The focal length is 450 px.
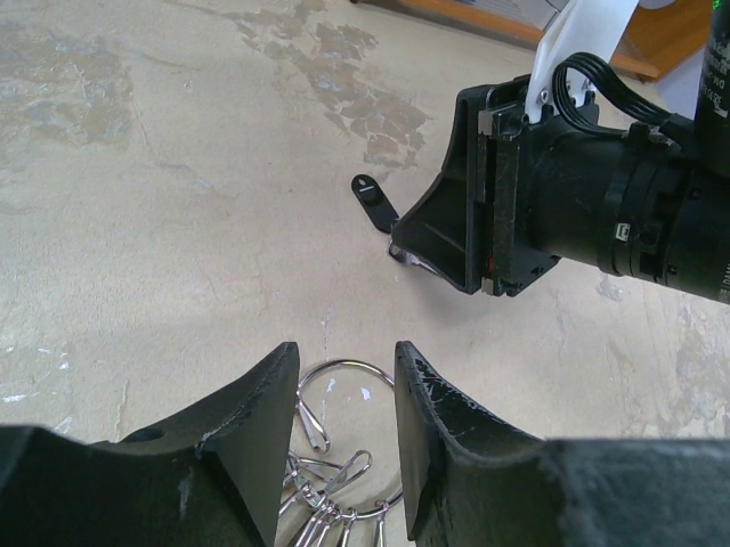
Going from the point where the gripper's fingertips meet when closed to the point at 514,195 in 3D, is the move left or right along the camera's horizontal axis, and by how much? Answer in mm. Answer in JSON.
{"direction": "right", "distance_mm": 69}

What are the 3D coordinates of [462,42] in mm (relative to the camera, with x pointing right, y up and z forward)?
(95, 244, 457)

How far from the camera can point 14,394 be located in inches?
7.32

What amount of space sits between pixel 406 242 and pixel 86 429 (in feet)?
0.629

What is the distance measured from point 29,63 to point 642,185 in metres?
0.314

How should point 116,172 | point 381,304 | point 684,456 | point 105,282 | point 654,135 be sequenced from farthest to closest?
1. point 381,304
2. point 116,172
3. point 105,282
4. point 654,135
5. point 684,456

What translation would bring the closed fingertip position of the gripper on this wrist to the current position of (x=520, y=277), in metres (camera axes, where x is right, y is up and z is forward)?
(0.081, 0.025, 0.067)

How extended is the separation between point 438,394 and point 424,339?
0.193 meters

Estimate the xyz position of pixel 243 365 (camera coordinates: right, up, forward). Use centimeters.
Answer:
(-6.7, -4.6, 23.3)

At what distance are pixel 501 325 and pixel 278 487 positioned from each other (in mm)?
248

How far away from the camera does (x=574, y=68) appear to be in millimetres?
176

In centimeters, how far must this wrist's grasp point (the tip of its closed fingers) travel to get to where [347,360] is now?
11.4

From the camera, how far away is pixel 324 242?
0.938 feet

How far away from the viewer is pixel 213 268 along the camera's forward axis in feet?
0.808

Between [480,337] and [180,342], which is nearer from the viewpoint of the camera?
[180,342]

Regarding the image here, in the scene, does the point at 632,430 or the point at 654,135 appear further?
the point at 632,430

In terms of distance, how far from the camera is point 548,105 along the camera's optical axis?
0.184m

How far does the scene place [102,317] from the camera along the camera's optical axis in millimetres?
212

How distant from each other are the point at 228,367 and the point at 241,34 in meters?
0.245

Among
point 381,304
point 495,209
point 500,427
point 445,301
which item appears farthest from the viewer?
point 445,301

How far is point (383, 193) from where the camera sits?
32.2cm

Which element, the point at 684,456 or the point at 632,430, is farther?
the point at 632,430

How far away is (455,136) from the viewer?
0.204 metres

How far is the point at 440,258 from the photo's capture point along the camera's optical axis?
25.7 centimetres

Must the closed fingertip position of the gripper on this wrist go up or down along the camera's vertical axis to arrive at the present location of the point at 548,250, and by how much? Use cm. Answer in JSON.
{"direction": "up", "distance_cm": 3.7}

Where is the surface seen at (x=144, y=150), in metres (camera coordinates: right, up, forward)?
(-0.131, 0.073, 0.255)

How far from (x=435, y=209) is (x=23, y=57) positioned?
0.243 m
